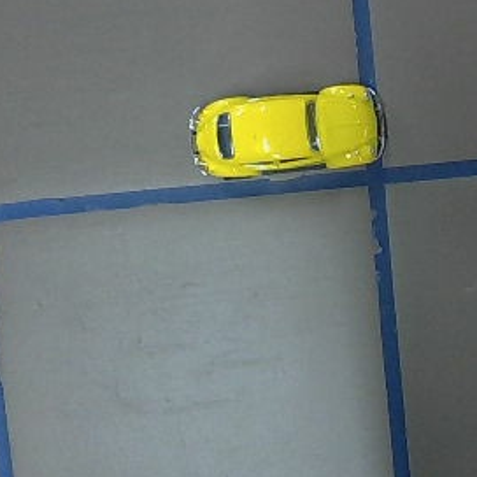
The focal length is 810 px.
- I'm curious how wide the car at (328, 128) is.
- 0.042 m
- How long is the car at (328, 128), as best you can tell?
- 0.113 m
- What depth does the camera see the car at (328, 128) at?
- 0.462 m
